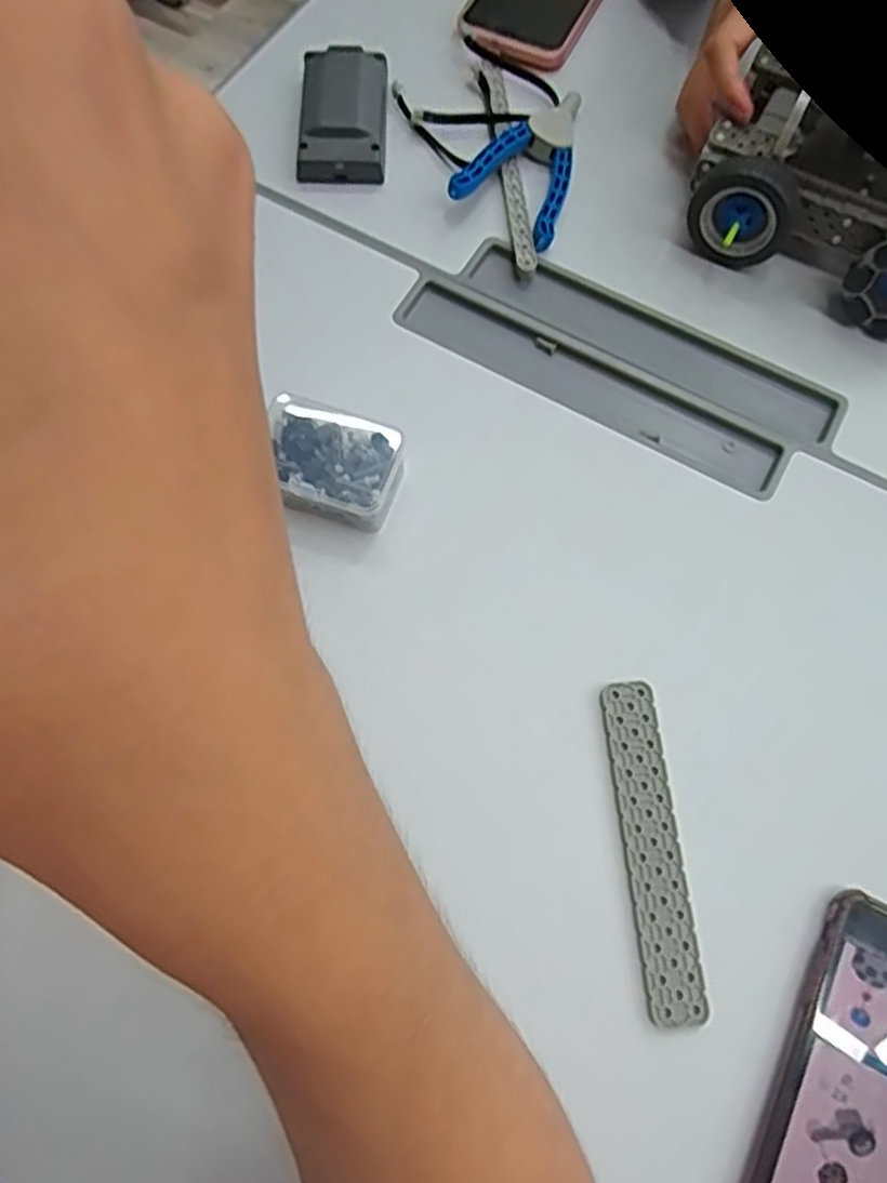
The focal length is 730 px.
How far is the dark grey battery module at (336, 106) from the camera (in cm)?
48.8
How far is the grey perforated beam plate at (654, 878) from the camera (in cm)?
33.7
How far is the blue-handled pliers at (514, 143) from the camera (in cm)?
47.0
